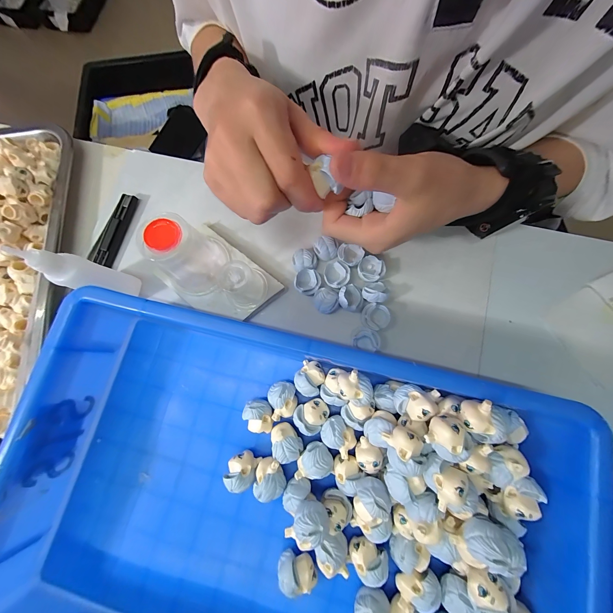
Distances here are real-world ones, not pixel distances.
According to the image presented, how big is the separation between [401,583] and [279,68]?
40.5 centimetres

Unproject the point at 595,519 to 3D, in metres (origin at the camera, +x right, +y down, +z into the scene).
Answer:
(0.160, 0.118, 0.143)

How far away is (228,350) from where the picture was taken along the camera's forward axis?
9.30 inches

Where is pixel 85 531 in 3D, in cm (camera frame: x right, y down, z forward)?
(-18.0, 18.4, 21.0)

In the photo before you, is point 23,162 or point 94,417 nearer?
point 94,417

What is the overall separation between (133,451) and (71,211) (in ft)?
0.86

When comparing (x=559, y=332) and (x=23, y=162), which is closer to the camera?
(x=559, y=332)

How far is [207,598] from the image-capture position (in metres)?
0.20

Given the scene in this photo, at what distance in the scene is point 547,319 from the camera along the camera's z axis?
0.23 meters

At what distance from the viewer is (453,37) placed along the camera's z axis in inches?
5.85

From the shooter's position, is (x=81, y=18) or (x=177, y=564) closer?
(x=177, y=564)

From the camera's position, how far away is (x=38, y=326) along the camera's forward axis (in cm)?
23.6

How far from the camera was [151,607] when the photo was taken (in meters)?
0.20

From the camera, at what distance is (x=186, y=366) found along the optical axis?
23.3 centimetres

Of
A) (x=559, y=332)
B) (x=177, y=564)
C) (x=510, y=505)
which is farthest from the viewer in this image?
(x=559, y=332)

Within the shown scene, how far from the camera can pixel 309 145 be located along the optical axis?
156 mm

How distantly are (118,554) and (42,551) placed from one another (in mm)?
60

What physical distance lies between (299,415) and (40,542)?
0.745 ft

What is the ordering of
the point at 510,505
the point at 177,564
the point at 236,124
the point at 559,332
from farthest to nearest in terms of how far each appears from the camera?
the point at 559,332, the point at 177,564, the point at 510,505, the point at 236,124

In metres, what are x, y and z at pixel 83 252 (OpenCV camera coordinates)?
(-0.231, -0.056, 0.266)

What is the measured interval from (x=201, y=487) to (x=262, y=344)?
12.6 centimetres

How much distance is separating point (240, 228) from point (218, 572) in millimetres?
295

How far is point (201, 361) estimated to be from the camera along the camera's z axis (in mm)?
234
